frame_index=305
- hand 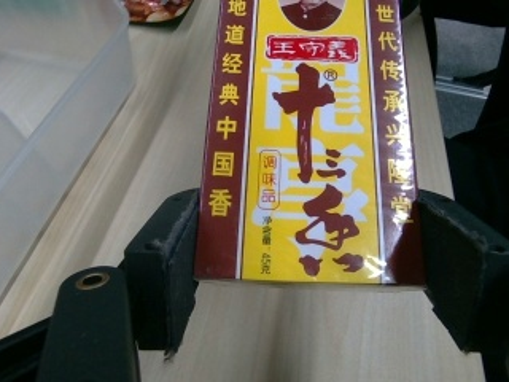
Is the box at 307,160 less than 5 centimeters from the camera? No.
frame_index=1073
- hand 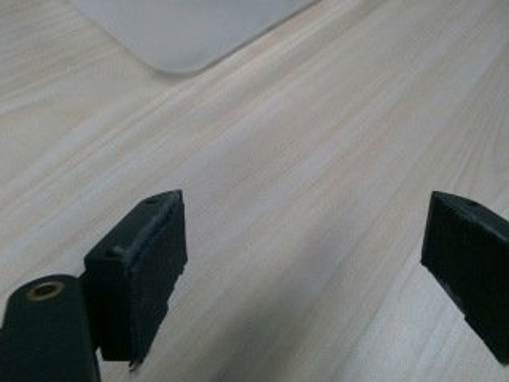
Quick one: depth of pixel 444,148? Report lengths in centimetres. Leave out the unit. 18.8
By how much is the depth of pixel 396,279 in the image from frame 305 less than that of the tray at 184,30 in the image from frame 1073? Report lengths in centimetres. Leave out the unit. 11.9
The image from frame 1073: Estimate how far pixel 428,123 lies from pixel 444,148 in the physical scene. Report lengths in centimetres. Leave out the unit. 1.8
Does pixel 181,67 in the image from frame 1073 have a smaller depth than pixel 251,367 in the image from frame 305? No.
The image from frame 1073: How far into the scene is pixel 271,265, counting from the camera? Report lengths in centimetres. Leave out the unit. 14.3
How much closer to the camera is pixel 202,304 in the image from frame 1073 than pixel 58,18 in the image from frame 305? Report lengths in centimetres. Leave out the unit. 10.4
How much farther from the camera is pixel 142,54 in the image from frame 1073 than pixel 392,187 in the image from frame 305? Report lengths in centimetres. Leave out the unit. 9.9
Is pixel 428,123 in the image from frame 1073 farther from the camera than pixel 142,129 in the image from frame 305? No.
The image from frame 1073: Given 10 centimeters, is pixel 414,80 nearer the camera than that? No.
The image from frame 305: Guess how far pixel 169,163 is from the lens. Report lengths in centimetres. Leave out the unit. 21.5
